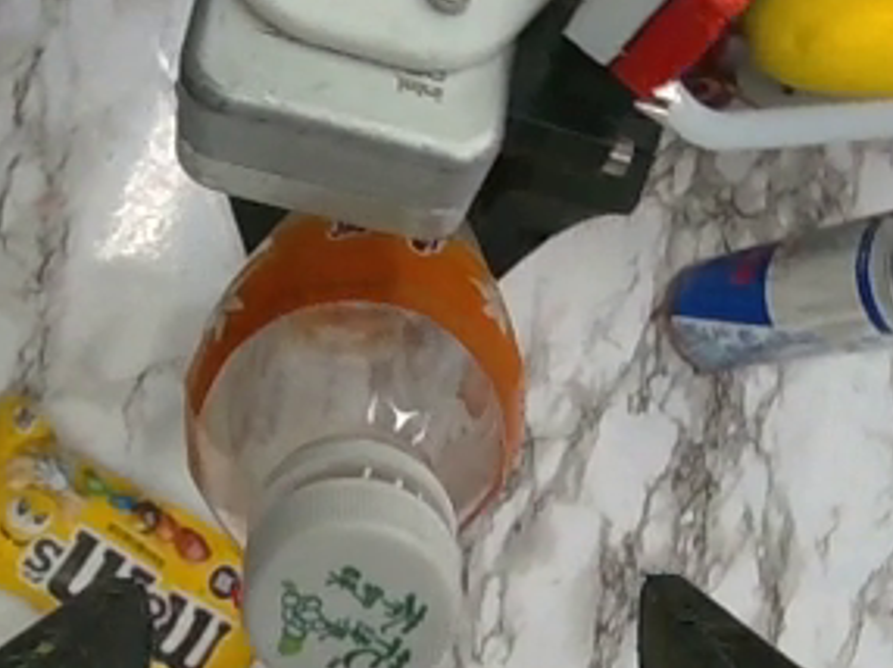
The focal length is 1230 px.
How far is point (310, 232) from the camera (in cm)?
20.2
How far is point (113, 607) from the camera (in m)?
0.14
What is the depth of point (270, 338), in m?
0.19
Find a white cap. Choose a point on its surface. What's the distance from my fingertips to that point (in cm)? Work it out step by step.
Where the fingertips would meet: at (389, 609), depth ≈ 14.9 cm
White cap: at (351, 557), depth ≈ 15.8 cm
Ahead = object depth − fingertip depth = 15.8 − 14.9 = 0.9 cm
Right of the fingertips ≈ -0.5 cm
Down from the fingertips ≈ -0.5 cm
Straight-line distance = √(ahead² + right² + down²) = √(0.9² + (-0.5)² + (-0.5)²) = 1.1 cm
